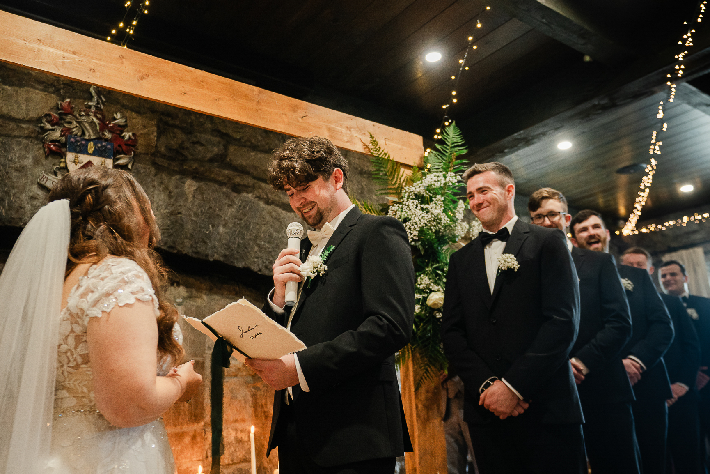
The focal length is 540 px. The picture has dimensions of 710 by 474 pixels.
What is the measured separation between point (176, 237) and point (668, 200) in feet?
26.7

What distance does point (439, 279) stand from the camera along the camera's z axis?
120 inches

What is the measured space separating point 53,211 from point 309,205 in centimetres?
82

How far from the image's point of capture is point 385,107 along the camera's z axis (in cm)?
531

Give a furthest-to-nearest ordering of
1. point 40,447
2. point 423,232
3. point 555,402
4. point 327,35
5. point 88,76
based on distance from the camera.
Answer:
point 327,35 > point 423,232 > point 88,76 > point 555,402 > point 40,447

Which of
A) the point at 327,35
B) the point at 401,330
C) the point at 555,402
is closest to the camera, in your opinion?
the point at 401,330

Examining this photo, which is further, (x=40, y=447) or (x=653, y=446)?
(x=653, y=446)

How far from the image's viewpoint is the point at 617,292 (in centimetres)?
288

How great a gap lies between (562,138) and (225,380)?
4.67m

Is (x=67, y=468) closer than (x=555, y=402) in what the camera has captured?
Yes

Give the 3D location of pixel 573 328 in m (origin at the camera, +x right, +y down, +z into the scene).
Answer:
(0.88, 0.37, 2.18)

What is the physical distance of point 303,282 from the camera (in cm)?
187

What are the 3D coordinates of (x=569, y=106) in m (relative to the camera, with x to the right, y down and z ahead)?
(1.91, -1.16, 4.76)

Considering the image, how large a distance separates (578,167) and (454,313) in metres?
5.07

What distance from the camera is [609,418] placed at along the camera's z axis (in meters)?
2.66

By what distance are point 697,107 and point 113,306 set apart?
572 cm

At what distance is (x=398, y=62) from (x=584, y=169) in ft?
11.4

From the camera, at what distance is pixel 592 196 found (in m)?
7.89

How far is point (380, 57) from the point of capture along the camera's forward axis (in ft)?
14.9

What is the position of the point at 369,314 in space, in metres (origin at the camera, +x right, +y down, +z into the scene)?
(0.05, 0.24, 1.68)

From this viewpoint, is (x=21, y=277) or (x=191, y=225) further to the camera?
(x=191, y=225)

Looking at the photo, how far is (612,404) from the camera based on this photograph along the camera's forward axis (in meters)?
2.68

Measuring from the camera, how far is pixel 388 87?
16.4 ft
